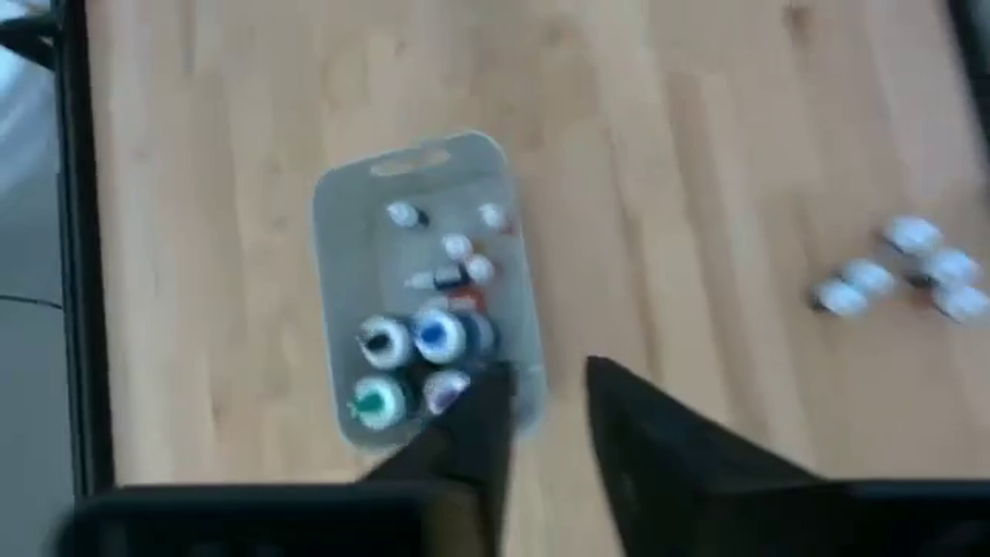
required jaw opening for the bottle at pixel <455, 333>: 3.0 cm
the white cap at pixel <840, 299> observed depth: 30.3 cm
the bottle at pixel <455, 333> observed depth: 29.3 cm
